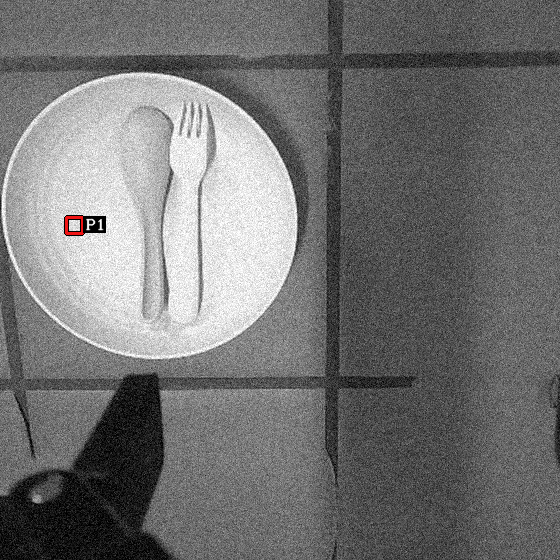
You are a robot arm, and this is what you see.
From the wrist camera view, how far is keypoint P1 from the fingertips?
36.1 cm
